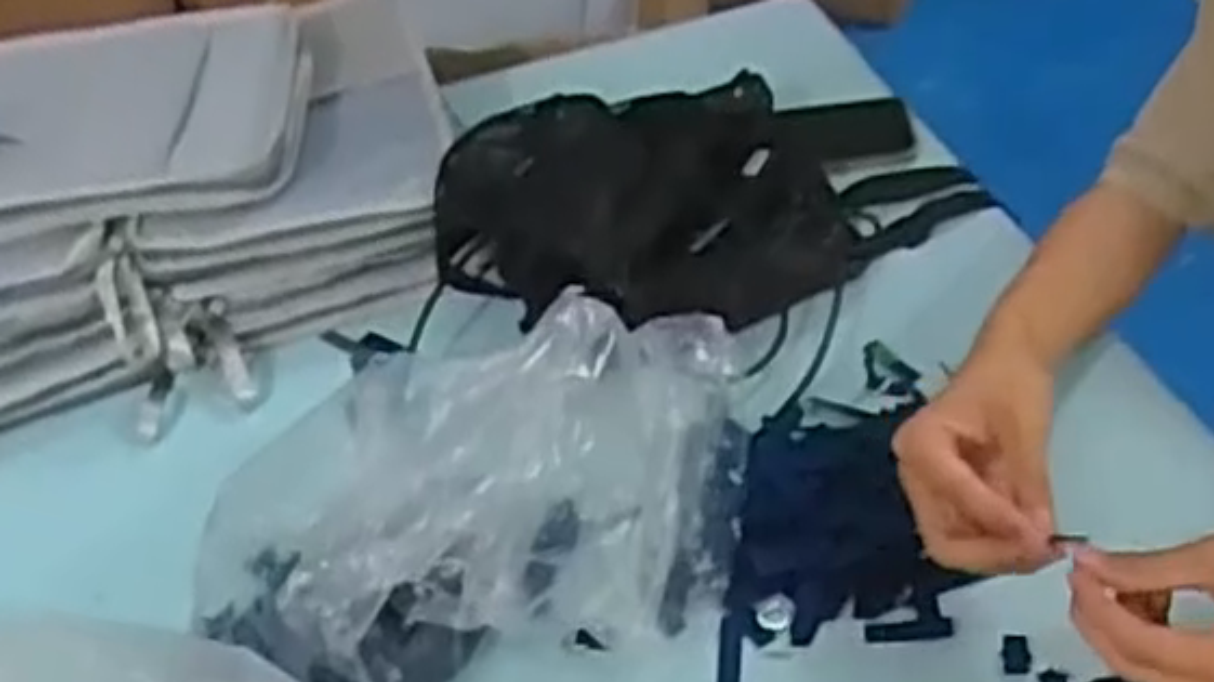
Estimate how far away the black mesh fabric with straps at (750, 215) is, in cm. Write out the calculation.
Edges: (437, 263), (988, 190)
True span ≈ 37.9 cm
Apparent span = sqrt((988 - 437)^2 + (263 - 190)^2) = 556 px
Focal length ≈ 1450 px
Depth = focal length * true span / apparent span = 1450 * 37.9 / 556 = 98.8 cm
